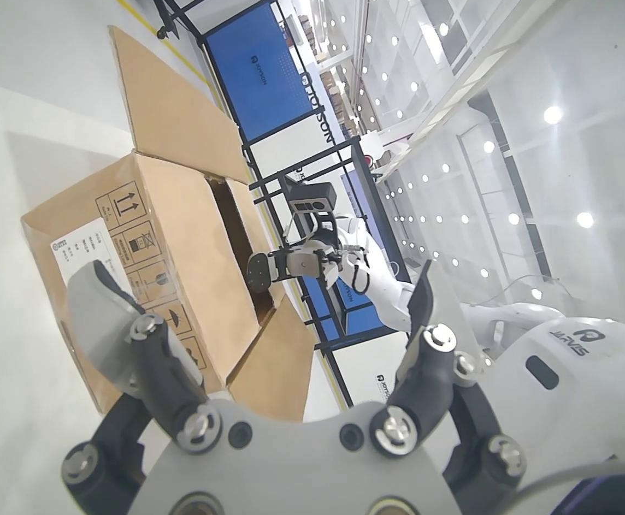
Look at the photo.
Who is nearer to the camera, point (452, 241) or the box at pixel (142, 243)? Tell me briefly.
The closer one is the box at pixel (142, 243).
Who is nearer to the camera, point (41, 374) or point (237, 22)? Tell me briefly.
The closer one is point (41, 374).
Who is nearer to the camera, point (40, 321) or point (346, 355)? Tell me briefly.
The closer one is point (40, 321).
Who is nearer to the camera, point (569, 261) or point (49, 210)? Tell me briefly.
The closer one is point (49, 210).
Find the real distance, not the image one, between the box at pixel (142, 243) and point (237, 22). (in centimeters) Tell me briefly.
Roughly 395 centimeters in a straight line.
